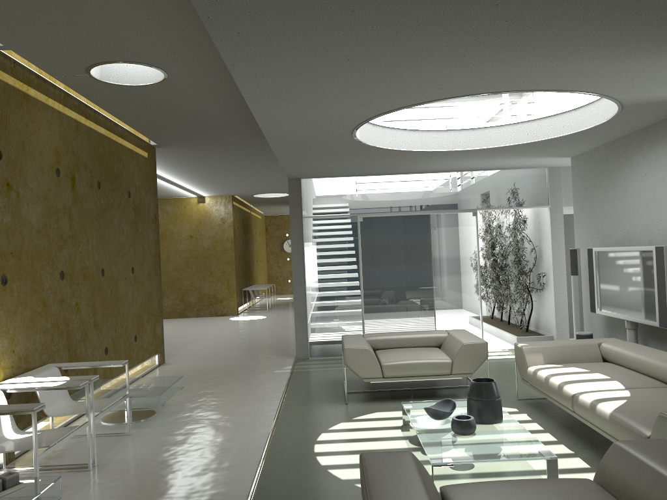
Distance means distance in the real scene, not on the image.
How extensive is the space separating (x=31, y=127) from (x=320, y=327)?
190 inches

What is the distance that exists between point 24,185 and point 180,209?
10.9 m

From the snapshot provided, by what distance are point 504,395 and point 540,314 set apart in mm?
3675

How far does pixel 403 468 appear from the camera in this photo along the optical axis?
8.28 feet

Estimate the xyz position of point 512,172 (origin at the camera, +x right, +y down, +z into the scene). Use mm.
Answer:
(2692, -1168, 8665)

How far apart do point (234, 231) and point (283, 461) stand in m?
12.0

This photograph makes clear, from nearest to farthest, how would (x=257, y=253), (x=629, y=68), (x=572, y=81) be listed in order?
(x=629, y=68)
(x=572, y=81)
(x=257, y=253)

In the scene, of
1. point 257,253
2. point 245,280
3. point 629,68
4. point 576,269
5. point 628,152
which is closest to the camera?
point 629,68

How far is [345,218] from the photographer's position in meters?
8.64

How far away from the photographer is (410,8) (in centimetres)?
279

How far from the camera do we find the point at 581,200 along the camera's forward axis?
7555 millimetres

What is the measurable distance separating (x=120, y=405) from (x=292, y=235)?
383 centimetres

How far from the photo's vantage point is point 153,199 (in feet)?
28.4

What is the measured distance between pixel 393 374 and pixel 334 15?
12.8 ft

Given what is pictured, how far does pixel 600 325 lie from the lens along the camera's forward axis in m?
7.19

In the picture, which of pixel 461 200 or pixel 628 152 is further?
pixel 461 200

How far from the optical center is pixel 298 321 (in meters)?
8.62

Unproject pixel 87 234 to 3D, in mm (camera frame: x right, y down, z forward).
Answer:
(-2651, -165, 6227)

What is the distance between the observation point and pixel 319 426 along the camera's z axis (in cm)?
517

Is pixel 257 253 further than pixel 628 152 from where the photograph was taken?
Yes

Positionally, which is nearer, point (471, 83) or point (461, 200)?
point (471, 83)

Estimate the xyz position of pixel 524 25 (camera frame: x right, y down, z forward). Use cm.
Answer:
(102, -120, 308)

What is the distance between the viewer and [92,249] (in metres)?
6.35
